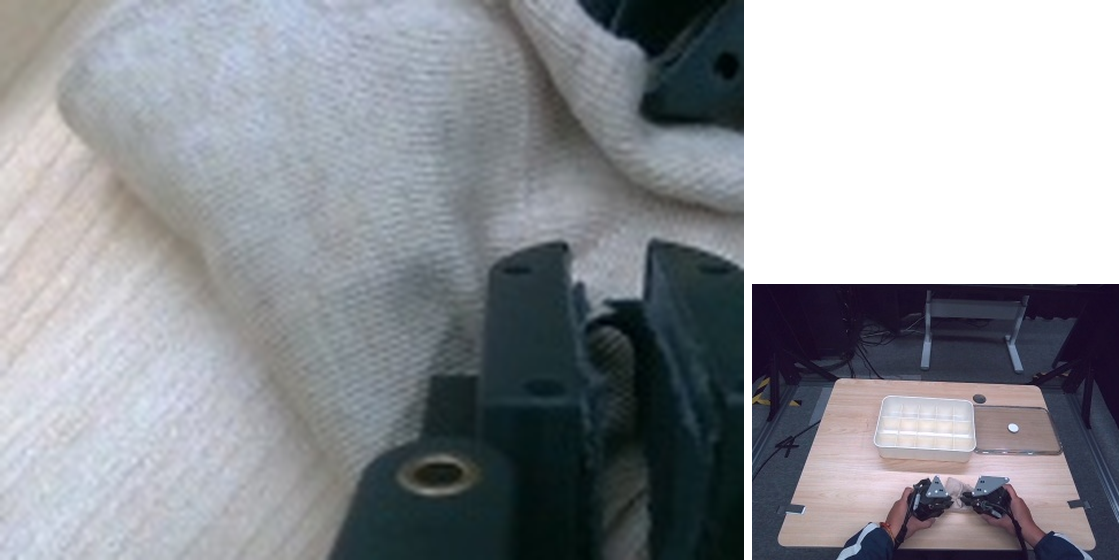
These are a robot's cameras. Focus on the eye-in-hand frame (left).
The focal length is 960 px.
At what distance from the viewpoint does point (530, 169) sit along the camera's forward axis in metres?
0.104

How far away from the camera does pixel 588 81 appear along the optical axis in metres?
0.099

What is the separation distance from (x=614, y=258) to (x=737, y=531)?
0.143ft

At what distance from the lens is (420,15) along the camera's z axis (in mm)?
100

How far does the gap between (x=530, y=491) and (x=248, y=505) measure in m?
0.053

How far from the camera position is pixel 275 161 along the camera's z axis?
97 millimetres

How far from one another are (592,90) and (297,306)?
0.124ft

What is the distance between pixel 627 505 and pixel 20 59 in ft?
0.355

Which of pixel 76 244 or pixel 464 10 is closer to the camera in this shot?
pixel 464 10

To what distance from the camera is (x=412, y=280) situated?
0.092 meters

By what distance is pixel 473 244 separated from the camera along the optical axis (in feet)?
0.323

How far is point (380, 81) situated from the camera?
9.7 cm

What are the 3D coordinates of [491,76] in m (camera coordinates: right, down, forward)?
(0.013, -0.021, 0.100)

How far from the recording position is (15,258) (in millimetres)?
133

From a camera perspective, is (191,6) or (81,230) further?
(81,230)

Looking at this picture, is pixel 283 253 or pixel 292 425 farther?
pixel 292 425

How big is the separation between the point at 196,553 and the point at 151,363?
0.025 m

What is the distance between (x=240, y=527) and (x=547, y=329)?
1.99 inches

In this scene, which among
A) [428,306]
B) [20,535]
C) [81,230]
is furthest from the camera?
[81,230]

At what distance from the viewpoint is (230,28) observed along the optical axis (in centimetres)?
10.1

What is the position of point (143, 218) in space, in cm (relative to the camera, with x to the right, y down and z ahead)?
(-2.9, -0.8, 13.4)

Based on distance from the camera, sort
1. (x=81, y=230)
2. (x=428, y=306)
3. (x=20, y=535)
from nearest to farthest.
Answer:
(x=428, y=306) < (x=20, y=535) < (x=81, y=230)

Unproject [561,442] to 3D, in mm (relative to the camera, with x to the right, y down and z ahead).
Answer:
(14, 12, 68)
